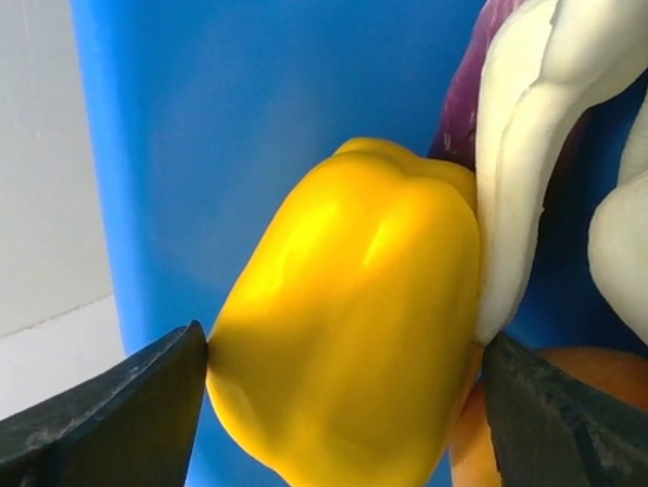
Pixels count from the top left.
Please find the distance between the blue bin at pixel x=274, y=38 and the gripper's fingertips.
Approx. 7.2 centimetres
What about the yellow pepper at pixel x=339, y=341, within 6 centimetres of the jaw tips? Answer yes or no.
Yes
